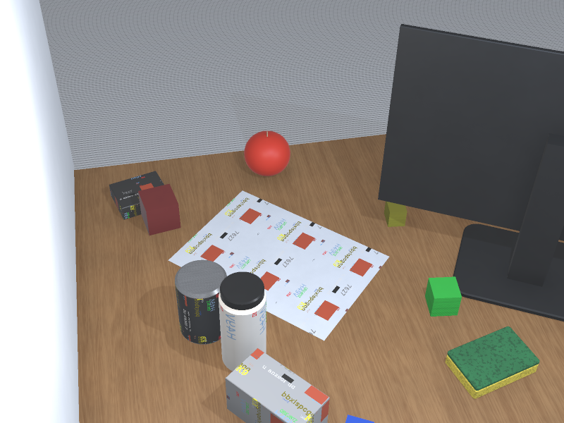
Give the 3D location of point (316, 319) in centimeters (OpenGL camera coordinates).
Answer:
(5.2, -16.5, -120.7)

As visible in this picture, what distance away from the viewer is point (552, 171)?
1.11 m

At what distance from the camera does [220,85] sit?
9.058ft

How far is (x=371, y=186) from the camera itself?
143.9 cm

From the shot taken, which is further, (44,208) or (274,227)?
(274,227)

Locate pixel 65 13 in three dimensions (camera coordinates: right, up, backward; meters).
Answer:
(-0.852, 0.782, -3.124)

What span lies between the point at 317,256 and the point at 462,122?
0.33 metres

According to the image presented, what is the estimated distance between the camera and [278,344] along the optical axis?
117.1cm

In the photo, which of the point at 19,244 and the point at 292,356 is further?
the point at 292,356

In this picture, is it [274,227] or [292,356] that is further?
[274,227]

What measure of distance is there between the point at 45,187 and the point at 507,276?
28.36 inches

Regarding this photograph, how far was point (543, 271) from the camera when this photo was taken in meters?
1.23

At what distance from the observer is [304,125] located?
2.59 meters

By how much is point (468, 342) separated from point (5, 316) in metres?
0.73

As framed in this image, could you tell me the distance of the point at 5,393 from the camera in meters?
0.64

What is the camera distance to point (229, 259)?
129.9 centimetres

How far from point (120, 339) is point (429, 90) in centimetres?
57.7
